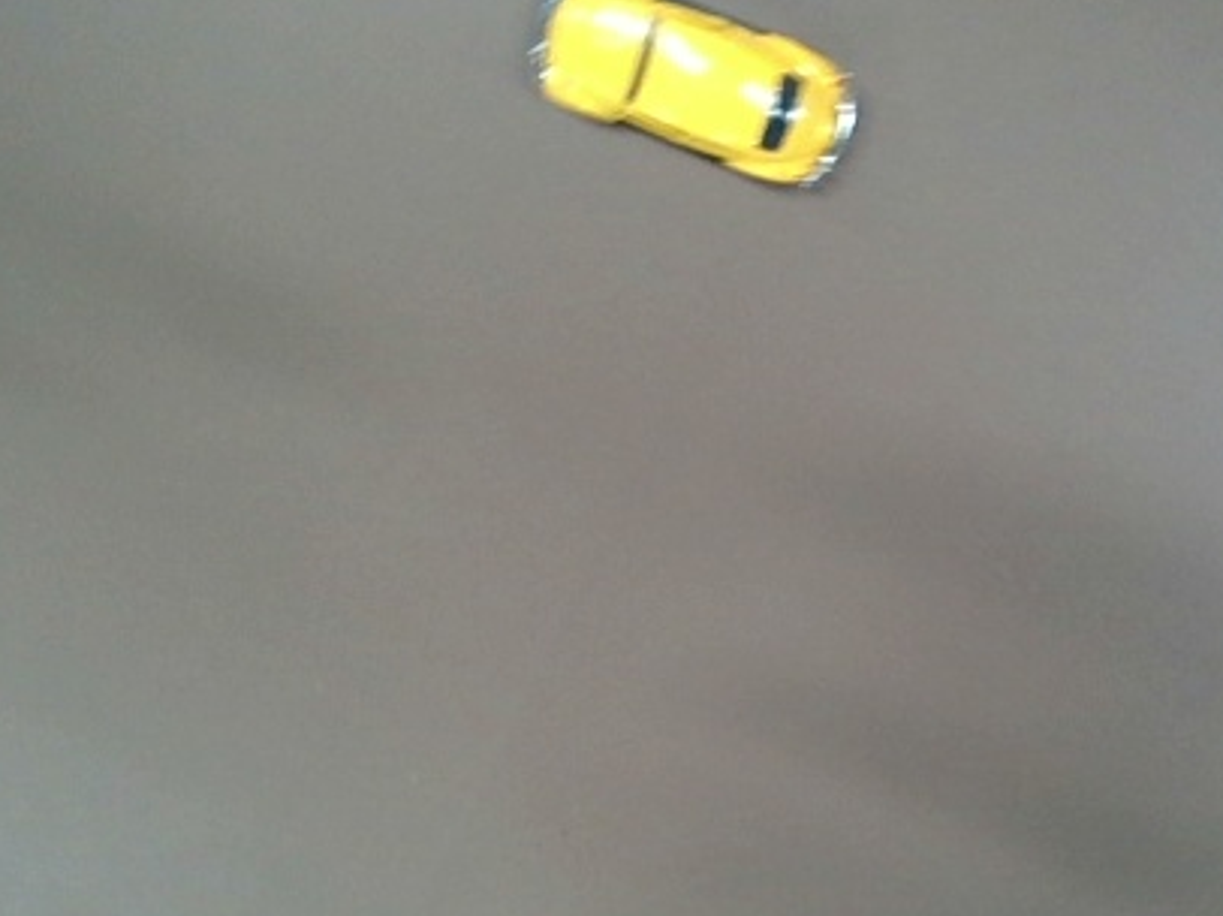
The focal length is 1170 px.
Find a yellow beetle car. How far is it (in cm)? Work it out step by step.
Location: (748, 97)
Edge pixels: (541, 19), (850, 133)
Size in the image = √((850 - 541)² + (133 - 19)²) = 329 px
Real size ≈ 11.2 cm
Depth = focal length × real size / size in the image = 1170 × 11.2 / 329 = 39.8 cm
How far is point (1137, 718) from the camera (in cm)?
49.1
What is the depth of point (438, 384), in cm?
45.4
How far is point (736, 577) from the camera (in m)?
0.478
